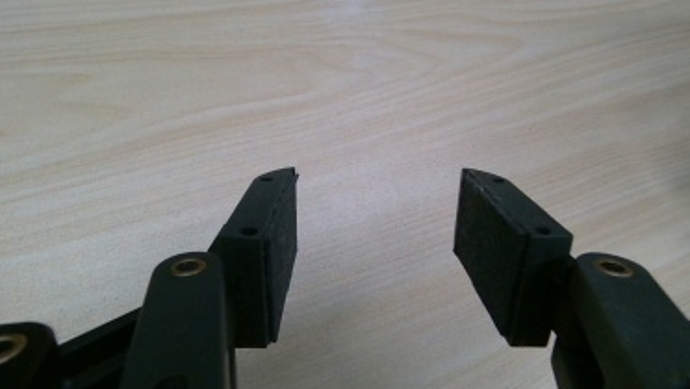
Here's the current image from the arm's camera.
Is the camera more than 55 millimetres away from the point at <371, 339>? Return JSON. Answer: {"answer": true}
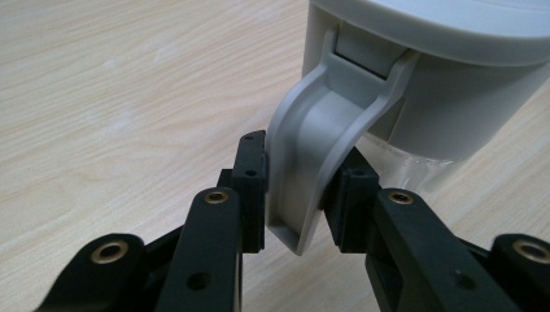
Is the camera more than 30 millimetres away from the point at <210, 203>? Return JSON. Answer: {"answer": true}
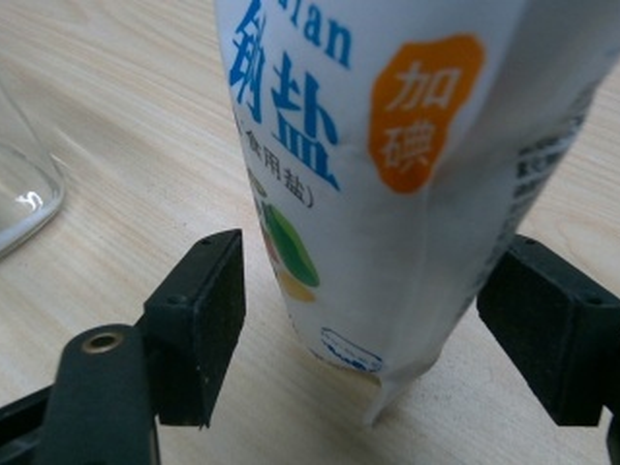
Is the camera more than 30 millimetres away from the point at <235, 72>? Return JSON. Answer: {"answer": true}
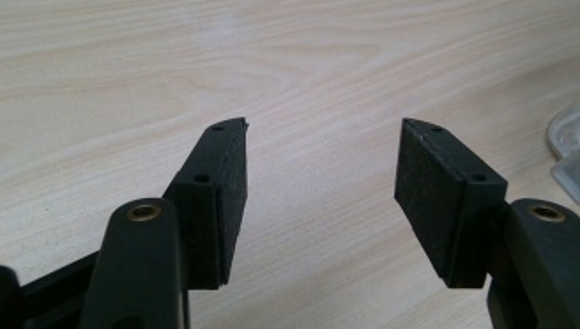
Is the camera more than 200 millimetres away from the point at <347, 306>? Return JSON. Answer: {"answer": false}
